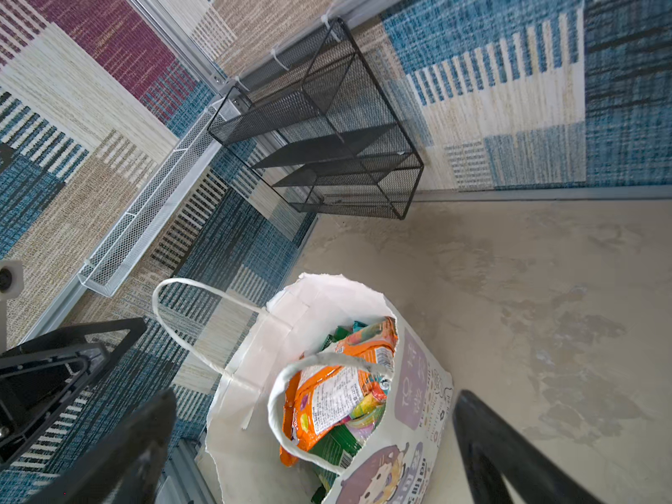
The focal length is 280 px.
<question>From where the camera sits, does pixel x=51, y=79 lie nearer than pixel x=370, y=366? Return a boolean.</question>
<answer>False</answer>
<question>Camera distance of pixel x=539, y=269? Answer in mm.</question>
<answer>450 millimetres.</answer>
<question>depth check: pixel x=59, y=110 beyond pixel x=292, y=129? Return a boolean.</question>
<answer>False</answer>
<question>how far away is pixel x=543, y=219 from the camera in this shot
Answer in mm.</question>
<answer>485 millimetres.</answer>
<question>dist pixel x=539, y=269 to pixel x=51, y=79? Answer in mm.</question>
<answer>870 millimetres.</answer>
